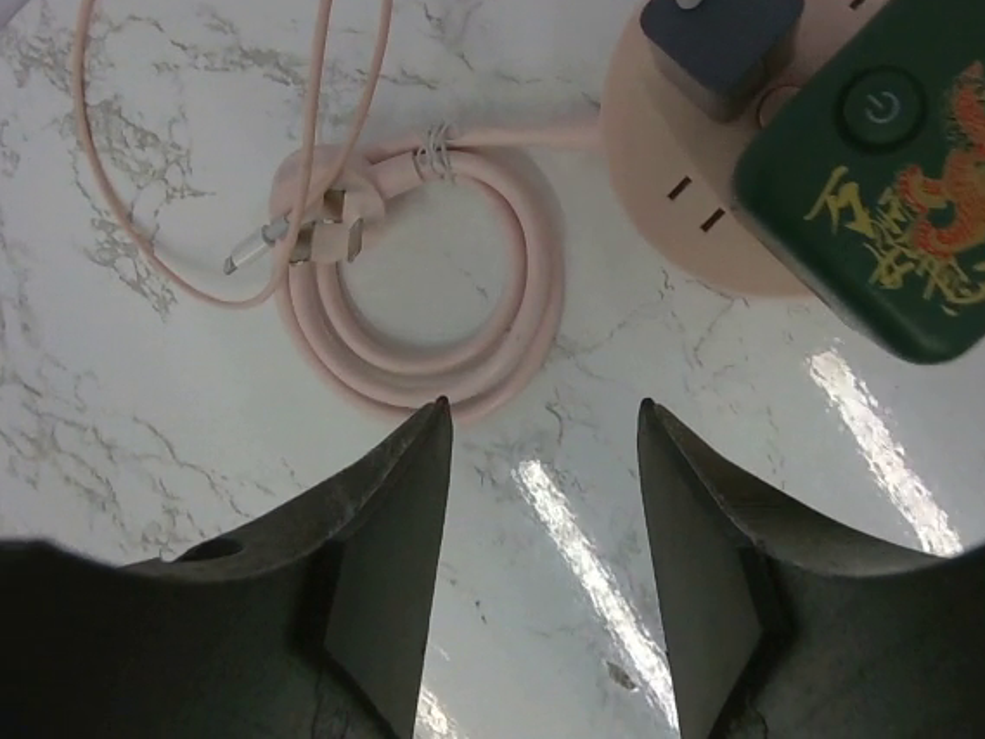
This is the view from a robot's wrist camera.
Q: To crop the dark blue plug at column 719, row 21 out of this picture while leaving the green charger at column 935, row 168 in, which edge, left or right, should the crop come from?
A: Left.
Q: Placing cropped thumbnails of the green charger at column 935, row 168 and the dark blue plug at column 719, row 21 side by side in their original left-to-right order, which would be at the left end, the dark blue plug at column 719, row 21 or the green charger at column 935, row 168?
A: The dark blue plug.
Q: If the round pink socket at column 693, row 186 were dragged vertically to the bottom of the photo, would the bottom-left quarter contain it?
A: No.
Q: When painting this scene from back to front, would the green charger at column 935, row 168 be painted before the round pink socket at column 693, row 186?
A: No.
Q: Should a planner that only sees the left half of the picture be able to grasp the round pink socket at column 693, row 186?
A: No.
